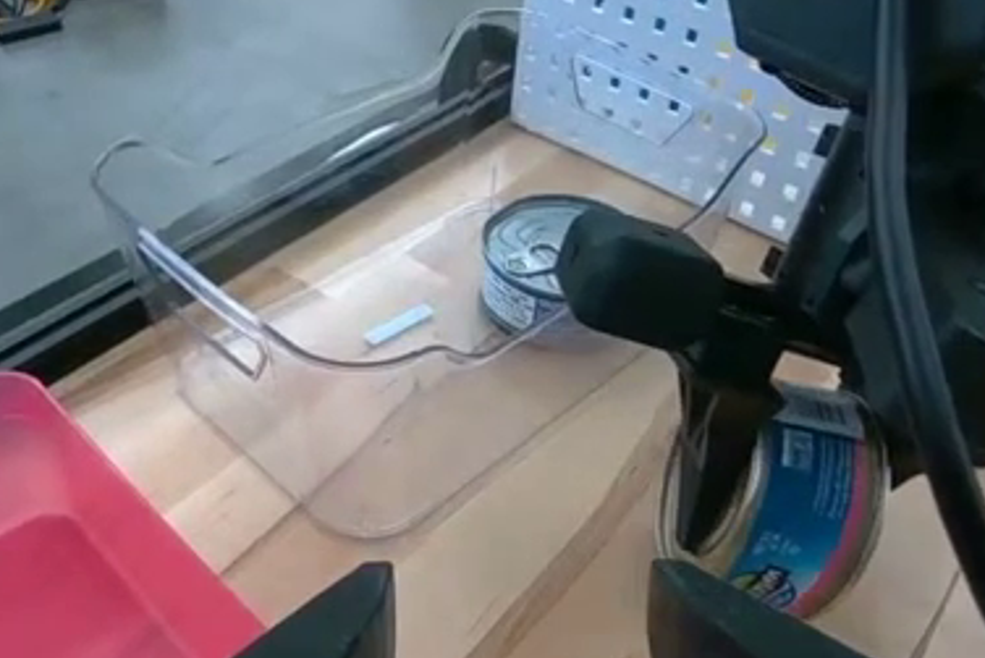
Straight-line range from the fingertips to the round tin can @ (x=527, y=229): 34.3 cm.
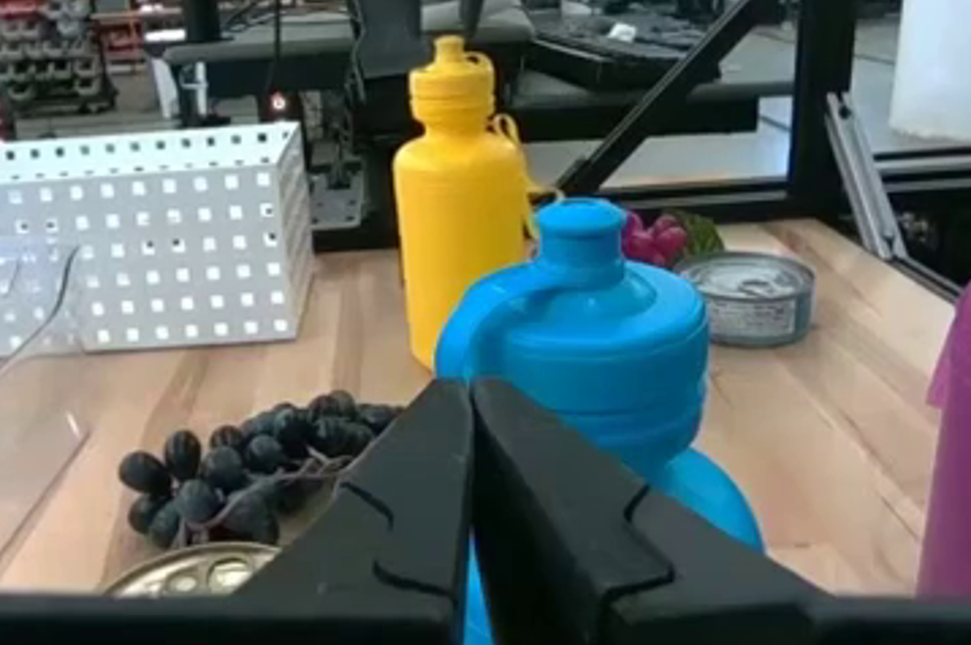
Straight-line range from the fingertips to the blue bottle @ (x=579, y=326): 5.8 cm.
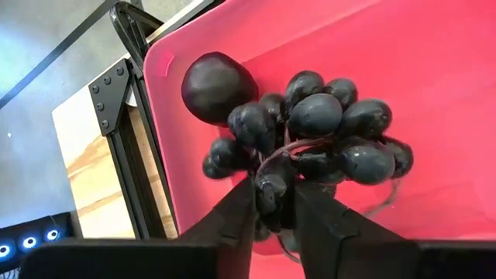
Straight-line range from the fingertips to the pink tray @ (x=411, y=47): 14.0 cm.
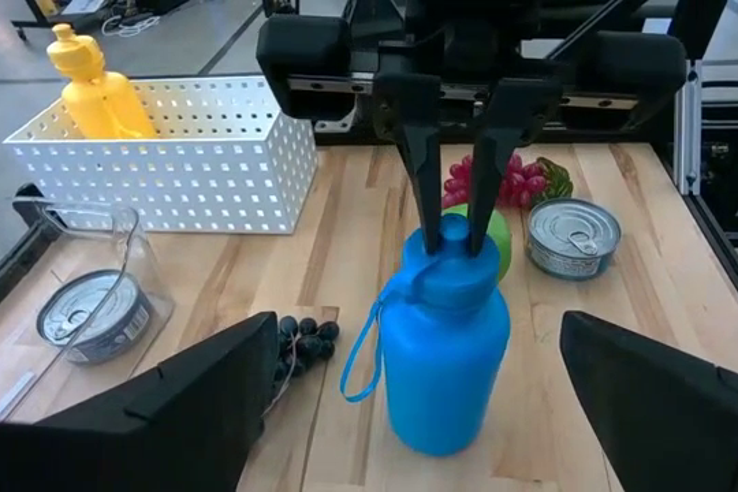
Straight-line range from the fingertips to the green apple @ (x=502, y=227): 29.1 cm.
